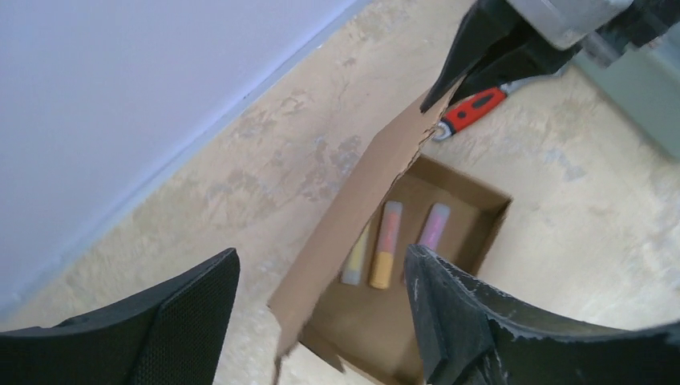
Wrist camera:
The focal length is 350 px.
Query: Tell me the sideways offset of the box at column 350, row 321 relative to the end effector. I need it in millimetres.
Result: right 15 mm
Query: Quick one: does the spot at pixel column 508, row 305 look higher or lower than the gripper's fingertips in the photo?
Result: lower
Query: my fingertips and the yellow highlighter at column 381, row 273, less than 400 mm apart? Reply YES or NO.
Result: YES
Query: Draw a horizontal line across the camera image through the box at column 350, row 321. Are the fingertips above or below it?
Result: above
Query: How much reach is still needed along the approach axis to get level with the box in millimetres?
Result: 90 mm
